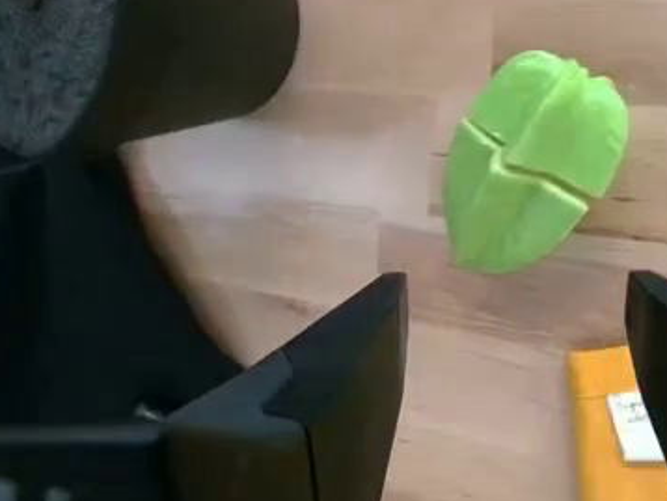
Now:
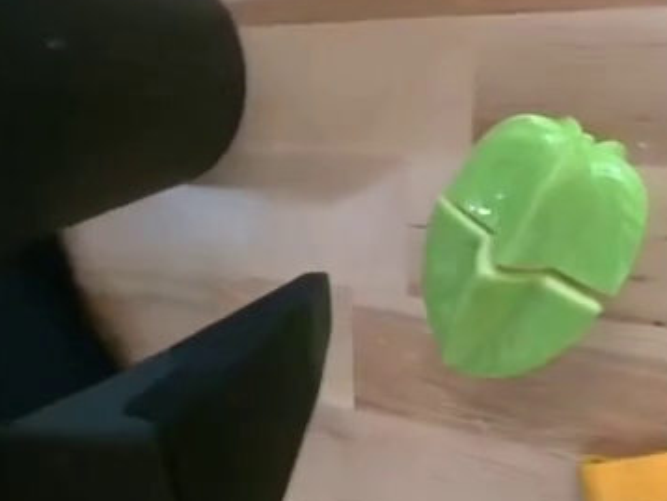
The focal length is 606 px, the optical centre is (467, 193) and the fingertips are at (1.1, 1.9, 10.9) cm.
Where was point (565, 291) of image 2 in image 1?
[560, 192]
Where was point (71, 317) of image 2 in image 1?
[135, 228]
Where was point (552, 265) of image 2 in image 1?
[549, 170]
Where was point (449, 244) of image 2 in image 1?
[467, 159]
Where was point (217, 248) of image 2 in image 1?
[263, 176]
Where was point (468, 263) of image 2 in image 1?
[482, 169]
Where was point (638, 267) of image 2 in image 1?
[620, 185]
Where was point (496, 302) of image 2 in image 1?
[504, 203]
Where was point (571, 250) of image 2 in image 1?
[566, 157]
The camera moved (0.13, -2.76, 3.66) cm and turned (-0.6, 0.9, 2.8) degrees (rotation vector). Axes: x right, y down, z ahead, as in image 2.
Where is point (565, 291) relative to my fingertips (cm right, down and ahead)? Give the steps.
Match in image 1: (560, 192)
Lens distortion: small
Corrected for the turn = (560, 192) rotated by (0.6, -0.9, -2.8) degrees = (550, 181)
Parallax in y = 181 − 291 = -110 px
Pixels from centre = 181 − 193 = -12 px
Depth = (focal length × move down − pixels from centre × move ahead) / parallax = (606 × (-2.76) − (-12) × 3.66) / (-110) = (-1672.56 − (-43.92)) / (-110) = -1628.64 / (-110) = 14.8 cm
Right of the camera = (x − centre x) × depth / focal length = (565 − 467) × 14.8 / 606 = 2.4 cm
Down from the camera = (y − centre y) × depth / focal length = (291 − 193) × 14.8 / 606 = 2.4 cm
Offset = (right, down, depth) − fingertips = (2.4, 2.4, 14.8) − (1.1, 1.9, 10.9) = (1.3, 0.5, 3.9) cm
Between the fingers? no
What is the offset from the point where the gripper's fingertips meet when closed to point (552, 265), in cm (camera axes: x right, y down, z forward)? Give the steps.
Match in image 1: (549, 170)
Lens distortion: small
Corrected for the turn = (549, 170) rotated by (0.6, -0.9, -2.8) degrees = (538, 160)
Parallax in y = 160 − 265 = -105 px
Pixels from centre = 160 − 193 = -33 px
Depth = (focal length × move down − pixels from centre × move ahead) / parallax = (606 × (-2.76) − (-33) × 3.66) / (-105) = (-1672.56 − (-120.78)) / (-105) = -1551.78 / (-105) = 14.8 cm
Right of the camera = (x − centre x) × depth / focal length = (552 − 467) × 14.8 / 606 = 2.1 cm
Down from the camera = (y − centre y) × depth / focal length = (265 − 193) × 14.8 / 606 = 1.8 cm
Offset = (right, down, depth) − fingertips = (2.1, 1.8, 14.8) − (1.1, 1.9, 10.9) = (1.0, -0.1, 3.9) cm
Between the fingers? no
